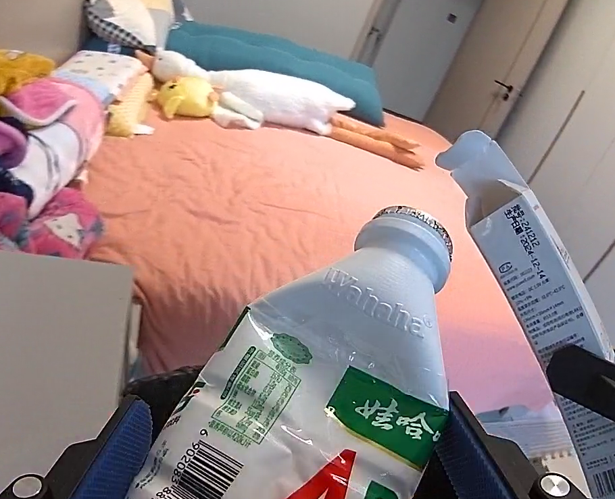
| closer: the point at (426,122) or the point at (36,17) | point at (36,17) |
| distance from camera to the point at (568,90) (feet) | 6.5 |
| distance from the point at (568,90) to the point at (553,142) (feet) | 1.1 |
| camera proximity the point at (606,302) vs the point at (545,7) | point at (606,302) |
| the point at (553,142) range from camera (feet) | 6.9 |
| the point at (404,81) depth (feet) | 13.1 |
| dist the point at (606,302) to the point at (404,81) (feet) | 10.2 |
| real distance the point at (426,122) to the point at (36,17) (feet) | 10.0 |
